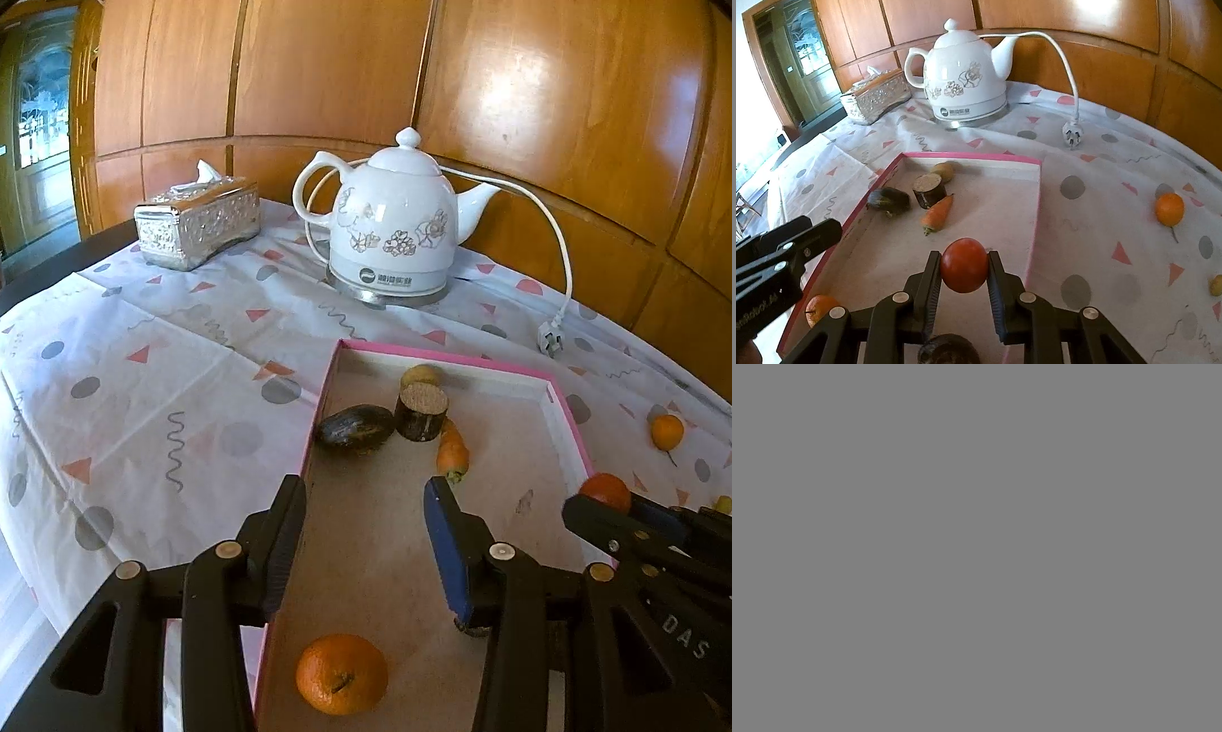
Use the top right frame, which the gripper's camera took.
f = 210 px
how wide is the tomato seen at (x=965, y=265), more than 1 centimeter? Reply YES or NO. YES.
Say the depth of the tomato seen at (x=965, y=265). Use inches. 3.9 inches.
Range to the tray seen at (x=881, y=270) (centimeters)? It's roughly 18.8 centimeters from the lens.
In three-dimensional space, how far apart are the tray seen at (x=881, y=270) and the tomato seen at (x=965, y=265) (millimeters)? The distance is about 125 millimeters.
